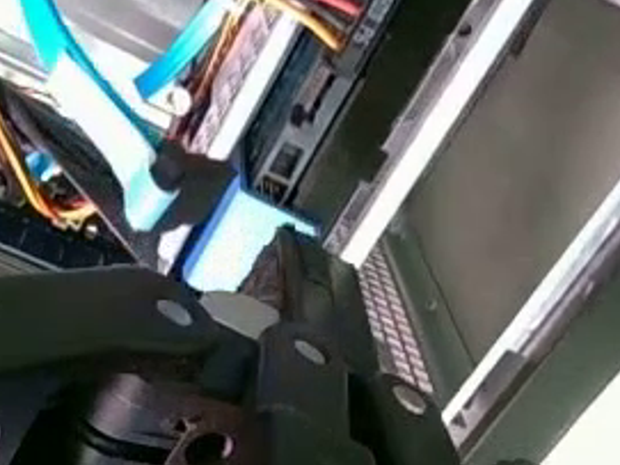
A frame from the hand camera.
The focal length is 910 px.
Query: Depth reading at the spot at (426, 44)?
Result: 20.0cm
Query: Of the spot at (385, 463) and the spot at (396, 186), which lies nearer to the camera?
Result: the spot at (385, 463)
Query: Measure the spot at (458, 360) to the spot at (396, 186), straight line.
Result: 8.4cm
